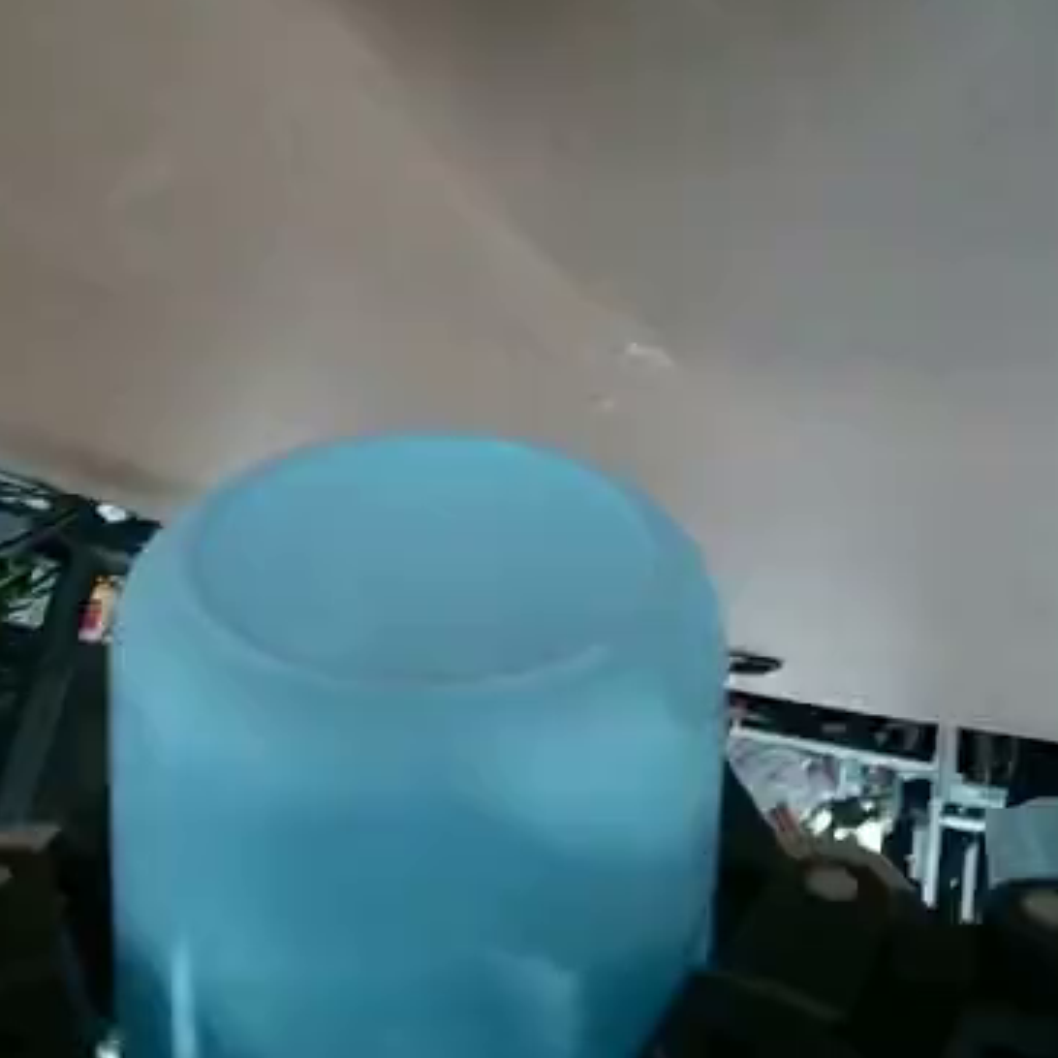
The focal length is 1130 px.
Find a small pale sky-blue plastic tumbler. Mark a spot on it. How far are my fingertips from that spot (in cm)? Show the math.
Where the fingertips would meet: pixel (442, 748), depth ≈ 15.6 cm
Small pale sky-blue plastic tumbler: pixel (417, 699), depth ≈ 9.8 cm
Forward = object depth - fingertip depth = 9.8 - 15.6 = -5.8 cm
Right of the fingertips ≈ 0.1 cm
Down from the fingertips ≈ -2.3 cm
Distance = √(forward² + right² + down²) = √((-5.8)² + 0.1² + (-2.3)²) = 6.2 cm
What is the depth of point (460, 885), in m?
0.097
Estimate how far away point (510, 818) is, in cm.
9.8
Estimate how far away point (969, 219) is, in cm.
16.0
